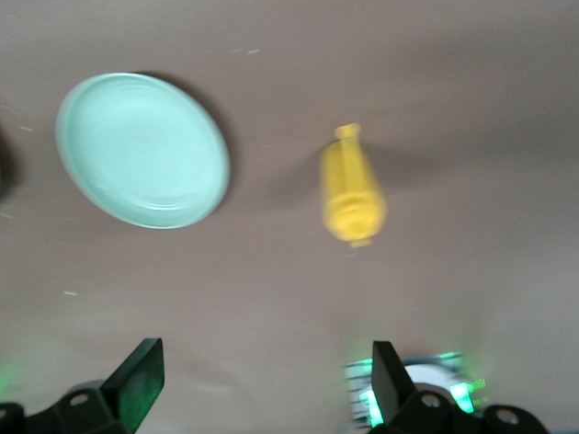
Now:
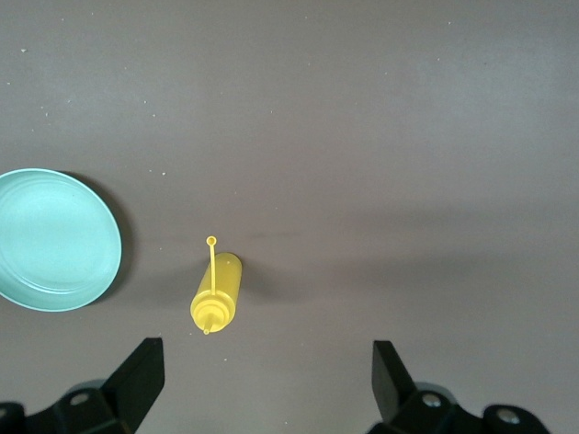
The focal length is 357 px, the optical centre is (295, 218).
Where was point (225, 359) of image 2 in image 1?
[349, 255]
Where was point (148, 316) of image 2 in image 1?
[263, 221]
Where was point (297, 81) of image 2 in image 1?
out of view
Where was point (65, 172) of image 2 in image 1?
[141, 72]
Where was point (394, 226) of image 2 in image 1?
[570, 72]
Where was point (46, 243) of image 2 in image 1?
[143, 158]
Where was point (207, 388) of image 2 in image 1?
[332, 283]
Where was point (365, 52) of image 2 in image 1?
out of view
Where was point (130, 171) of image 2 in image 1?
[213, 56]
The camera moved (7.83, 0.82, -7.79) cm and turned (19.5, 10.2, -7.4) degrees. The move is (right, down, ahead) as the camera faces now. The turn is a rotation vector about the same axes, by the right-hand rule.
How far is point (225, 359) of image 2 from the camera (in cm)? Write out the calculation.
Same point in image 1: (349, 255)
Lens distortion: small
Corrected for the turn = (349, 255) rotated by (-19.5, -10.2, 7.4) degrees = (273, 390)
Disparity in x = 273 - 225 = 48 px
Pixels from centre = 273 - 295 = -22 px
Depth = (focal length * move right - pixels from centre * move ahead) / disparity = (357 * 7.83 - (-22) * (-7.79)) / 48 = (2795.31 - 171.38) / 48 = 2623.93 / 48 = 54.7 cm
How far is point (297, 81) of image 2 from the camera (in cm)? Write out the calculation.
Same point in image 1: out of view, so can't triangulate
Estimated depth ~ 46.5 cm
